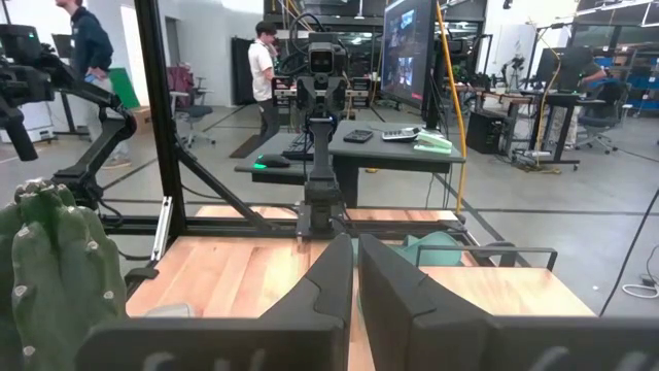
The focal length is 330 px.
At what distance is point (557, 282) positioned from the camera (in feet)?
1.522

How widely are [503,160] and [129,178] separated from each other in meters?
4.766

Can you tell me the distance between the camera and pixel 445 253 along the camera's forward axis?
0.632 meters

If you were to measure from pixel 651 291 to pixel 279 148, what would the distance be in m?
2.393

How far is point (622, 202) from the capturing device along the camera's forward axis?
3.312 metres

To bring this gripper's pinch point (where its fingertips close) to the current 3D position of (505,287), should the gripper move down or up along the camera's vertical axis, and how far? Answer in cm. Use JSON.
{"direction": "down", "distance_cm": 11.8}

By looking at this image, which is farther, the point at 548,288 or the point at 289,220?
the point at 289,220

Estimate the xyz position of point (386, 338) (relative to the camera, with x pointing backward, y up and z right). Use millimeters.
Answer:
(-74, -33, 13)

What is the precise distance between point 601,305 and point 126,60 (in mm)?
5882

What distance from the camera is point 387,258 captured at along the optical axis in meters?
0.085

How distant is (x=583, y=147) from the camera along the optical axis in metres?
5.233

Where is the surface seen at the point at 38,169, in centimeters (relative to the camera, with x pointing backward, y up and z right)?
(-365.8, 19.9, -320.0)

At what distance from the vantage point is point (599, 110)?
480.3cm

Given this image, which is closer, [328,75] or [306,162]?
[328,75]

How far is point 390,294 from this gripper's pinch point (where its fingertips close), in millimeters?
40

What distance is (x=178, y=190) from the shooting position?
2.633ft

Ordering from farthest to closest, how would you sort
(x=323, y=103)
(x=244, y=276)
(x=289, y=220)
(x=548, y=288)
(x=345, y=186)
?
(x=345, y=186), (x=289, y=220), (x=244, y=276), (x=323, y=103), (x=548, y=288)

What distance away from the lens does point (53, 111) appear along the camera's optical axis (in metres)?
4.793

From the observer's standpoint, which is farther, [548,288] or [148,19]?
[148,19]

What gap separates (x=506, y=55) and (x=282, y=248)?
553.1cm

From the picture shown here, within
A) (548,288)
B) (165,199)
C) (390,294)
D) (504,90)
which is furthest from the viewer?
(504,90)

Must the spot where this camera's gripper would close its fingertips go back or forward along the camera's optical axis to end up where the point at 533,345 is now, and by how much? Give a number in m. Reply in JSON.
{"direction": "back", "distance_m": 0.074}

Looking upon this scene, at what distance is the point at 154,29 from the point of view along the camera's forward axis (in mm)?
655

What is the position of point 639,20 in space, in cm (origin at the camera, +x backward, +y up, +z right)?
(-466.4, 235.4, 440.2)

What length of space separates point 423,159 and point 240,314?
2.415 ft

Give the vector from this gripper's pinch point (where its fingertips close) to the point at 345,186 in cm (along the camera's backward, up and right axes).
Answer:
(-104.1, 2.4, 5.2)

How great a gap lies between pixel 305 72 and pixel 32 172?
14.050 feet
